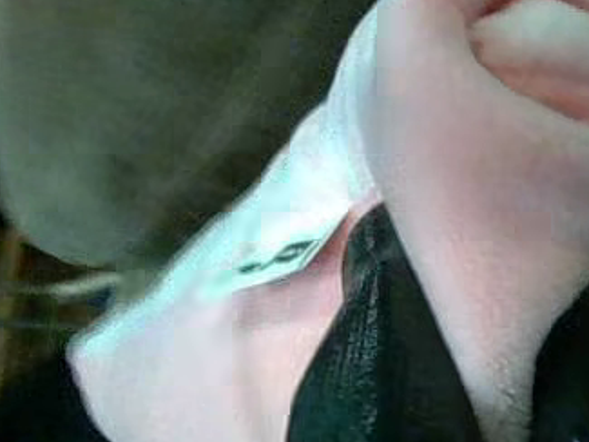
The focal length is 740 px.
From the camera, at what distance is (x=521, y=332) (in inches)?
2.42

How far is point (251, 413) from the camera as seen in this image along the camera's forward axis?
128 mm

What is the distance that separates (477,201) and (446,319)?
1.1 centimetres

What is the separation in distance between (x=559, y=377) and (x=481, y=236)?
0.53 inches

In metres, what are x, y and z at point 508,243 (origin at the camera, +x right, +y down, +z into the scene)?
(0.018, 0.002, 0.062)

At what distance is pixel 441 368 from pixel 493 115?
0.072 feet

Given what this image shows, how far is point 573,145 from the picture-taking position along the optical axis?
59 mm

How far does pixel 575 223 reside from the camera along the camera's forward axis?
6.1 cm

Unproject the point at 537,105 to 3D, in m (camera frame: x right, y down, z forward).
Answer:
(0.021, -0.010, 0.061)

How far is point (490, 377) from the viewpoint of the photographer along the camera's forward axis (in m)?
0.062

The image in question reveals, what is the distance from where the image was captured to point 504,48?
0.218 feet

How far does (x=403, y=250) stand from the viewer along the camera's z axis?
0.068 meters

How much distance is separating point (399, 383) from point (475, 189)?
17 millimetres

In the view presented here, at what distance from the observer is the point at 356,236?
0.255 ft

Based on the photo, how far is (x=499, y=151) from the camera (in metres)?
0.060

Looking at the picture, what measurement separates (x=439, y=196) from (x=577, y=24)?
0.022 metres

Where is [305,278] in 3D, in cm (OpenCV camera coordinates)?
(0.2, 0.9, 12.2)
